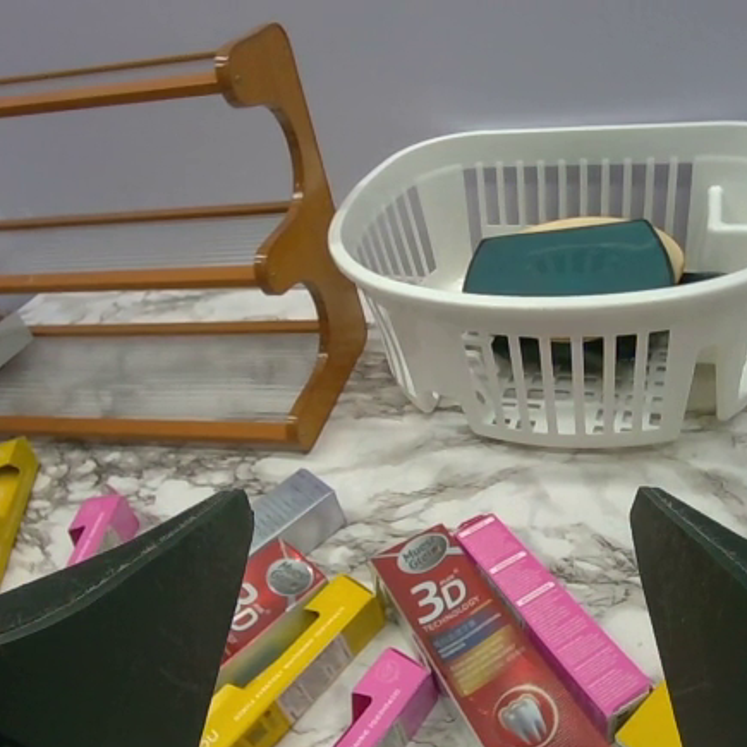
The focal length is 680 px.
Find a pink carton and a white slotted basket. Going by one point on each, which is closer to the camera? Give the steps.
Pink carton: pixel (603, 679), depth: about 36.8 cm
White slotted basket: pixel (595, 370), depth: about 49.4 cm
Comparison: 36.8 < 49.4
Closer to the camera: pink carton
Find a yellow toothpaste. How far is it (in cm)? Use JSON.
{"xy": [251, 716], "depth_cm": 38.1}
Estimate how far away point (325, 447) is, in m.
0.605
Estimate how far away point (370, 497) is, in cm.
55.0
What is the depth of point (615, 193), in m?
0.690
